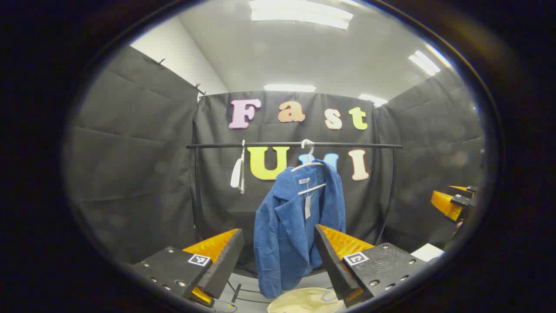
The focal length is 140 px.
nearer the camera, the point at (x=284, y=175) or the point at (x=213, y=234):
The point at (x=284, y=175)
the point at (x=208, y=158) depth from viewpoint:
103.3 cm
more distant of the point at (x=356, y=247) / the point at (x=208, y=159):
The point at (x=208, y=159)
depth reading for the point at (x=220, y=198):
99.2 cm
